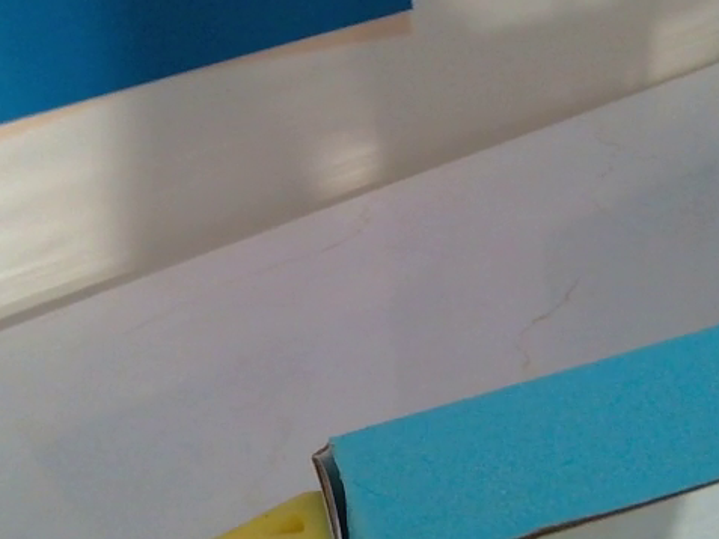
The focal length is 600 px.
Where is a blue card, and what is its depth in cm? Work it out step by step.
Position in the image: (452, 482)
Edges: (566, 372), (608, 512)
Size in pixels = sqrt((608 - 566)^2 + (512 - 372)^2) = 146 px
Actual size ≈ 2.0 cm
Depth = focal length * actual size / size in pixels = 600 * 2.0 / 146 = 8.2 cm
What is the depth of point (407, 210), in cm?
45.8
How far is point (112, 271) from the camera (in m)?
0.47
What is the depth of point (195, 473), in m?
0.27
